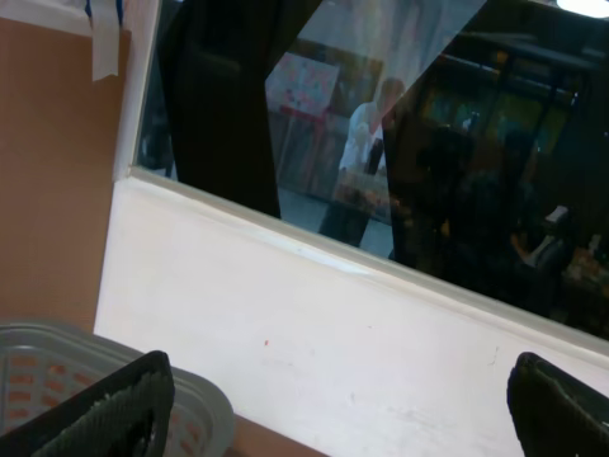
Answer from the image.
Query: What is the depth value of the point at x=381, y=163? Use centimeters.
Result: 63.8 cm
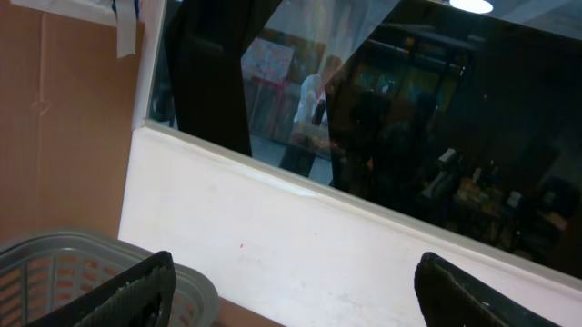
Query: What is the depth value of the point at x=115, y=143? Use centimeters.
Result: 68.1 cm
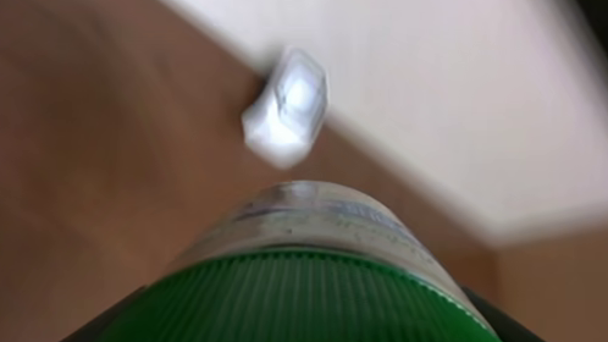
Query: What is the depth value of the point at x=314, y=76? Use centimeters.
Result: 61.5 cm
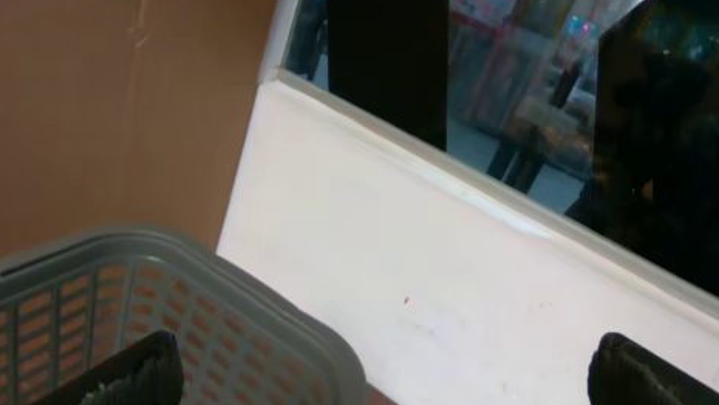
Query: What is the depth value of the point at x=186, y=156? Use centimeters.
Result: 70.8 cm
